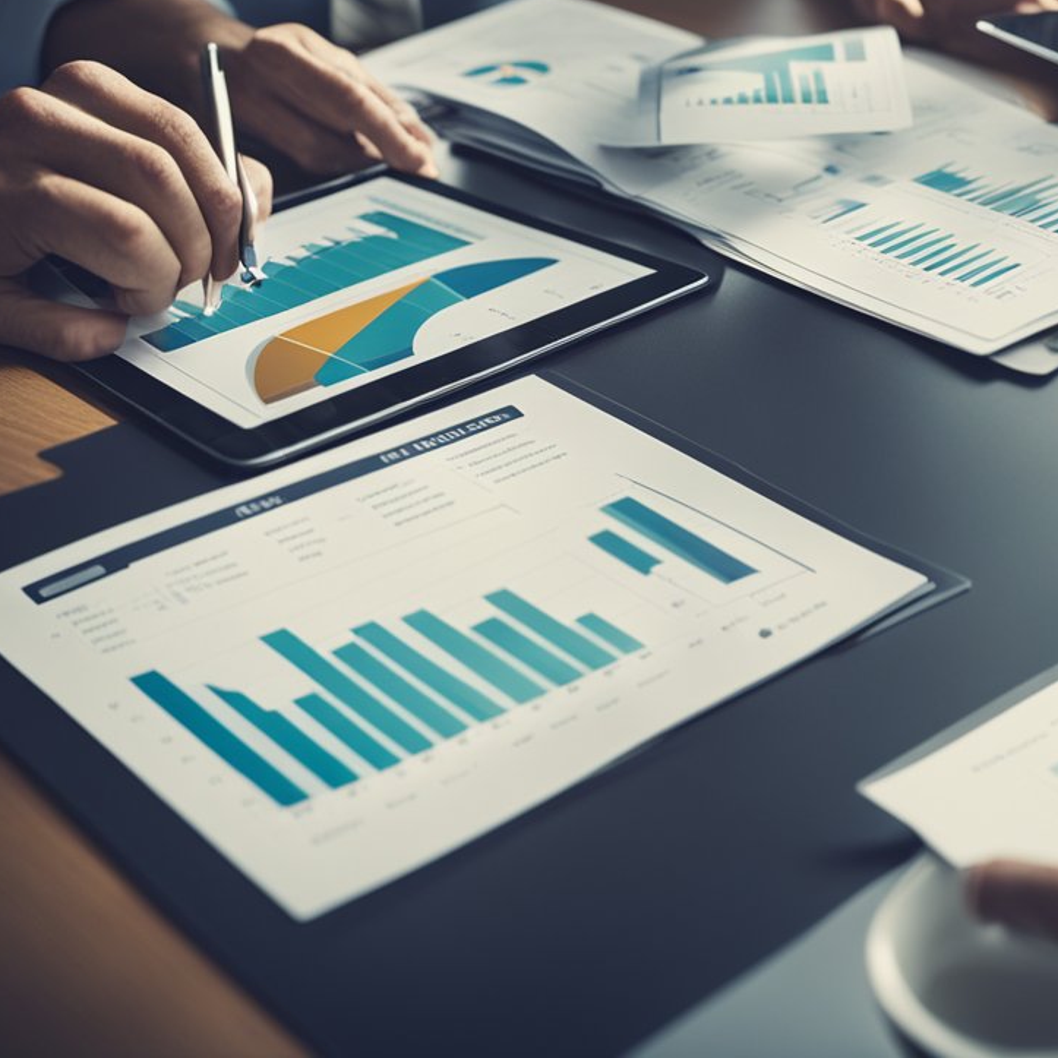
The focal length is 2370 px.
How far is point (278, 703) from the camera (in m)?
0.810
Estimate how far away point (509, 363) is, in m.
0.988
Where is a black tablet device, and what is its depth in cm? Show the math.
Pixel: (373, 315)
Edge pixels: (91, 378), (706, 277)
Span in pixels = √((706 - 91)² + (378 - 277)²) = 623 px
Physical span ≈ 26.9 cm
Depth = focal length · physical span / span in pixels = 2370 · 26.9 / 623 = 102.3 cm
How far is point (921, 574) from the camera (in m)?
0.863
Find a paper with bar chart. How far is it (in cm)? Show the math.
Pixel: (425, 628)
Edge pixels: (47, 692), (915, 571)
Span in pixels = √((915 - 47)² + (692 - 571)²) = 876 px
Physical span ≈ 31.3 cm
Depth = focal length · physical span / span in pixels = 2370 · 31.3 / 876 = 84.7 cm
